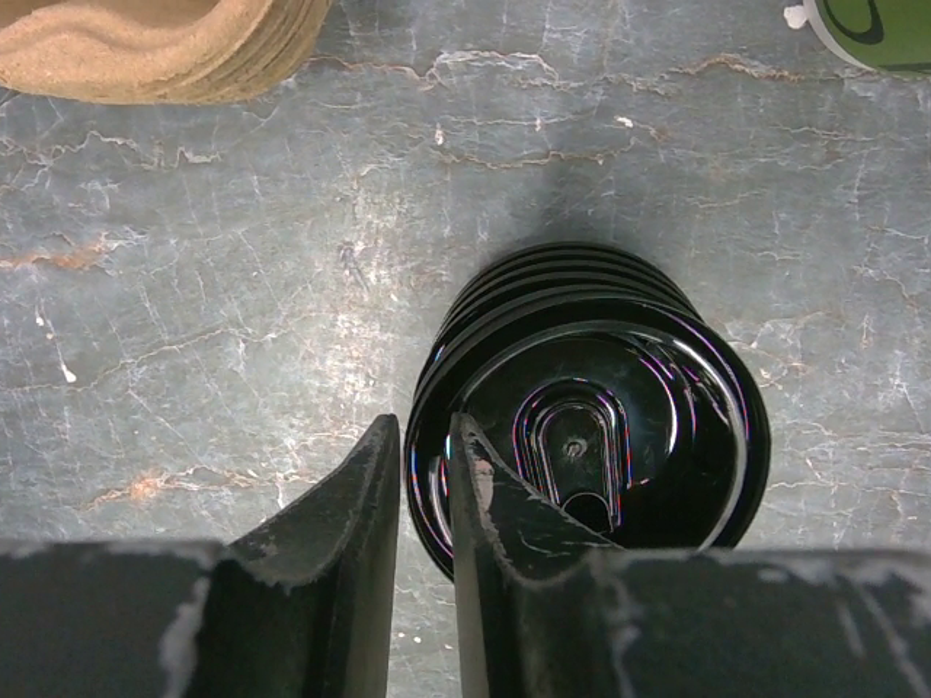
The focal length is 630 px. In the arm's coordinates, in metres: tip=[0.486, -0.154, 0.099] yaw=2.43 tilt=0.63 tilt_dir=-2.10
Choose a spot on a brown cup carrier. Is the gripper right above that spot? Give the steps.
Brown cup carrier: pixel (118, 51)
Spot straight below the gripper: (423, 427)
Offset right in the picture: about -0.065 m
Offset up in the picture: about 0.085 m
Picture right, in the arm's axes = (cos(yaw), sin(yaw)) = (cos(2.43), sin(2.43)) = (-0.757, 0.653)
Picture up, in the arm's axes = (-sin(yaw), cos(yaw)) = (-0.653, -0.757)
Move = offset right * picture right + offset up * picture up = -0.065 * (-0.757, 0.653) + 0.085 * (-0.653, -0.757) = (-0.006, -0.107) m
New position = tip + move = (0.486, -0.154) + (-0.006, -0.107) = (0.480, -0.261) m
Distance to move = sqrt((-0.006)^2 + (-0.107)^2) = 0.107 m
Lined up (within 0.02 m)? 0.107 >= 0.02, so no
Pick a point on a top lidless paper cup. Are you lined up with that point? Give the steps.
Top lidless paper cup: pixel (922, 37)
Spot straight below the gripper: (423, 427)
Offset right in the picture: about 0.107 m
Offset up in the picture: about 0.087 m
Picture right, in the arm's axes = (cos(yaw), sin(yaw)) = (cos(2.43), sin(2.43)) = (-0.757, 0.653)
Picture up, in the arm's axes = (-sin(yaw), cos(yaw)) = (-0.653, -0.757)
Move = offset right * picture right + offset up * picture up = 0.107 * (-0.757, 0.653) + 0.087 * (-0.653, -0.757) = (-0.138, 0.004) m
New position = tip + move = (0.486, -0.154) + (-0.138, 0.004) = (0.348, -0.150) m
Distance to move = sqrt((-0.138)^2 + 0.004^2) = 0.138 m
Lined up (within 0.02 m)? 0.138 >= 0.02, so no
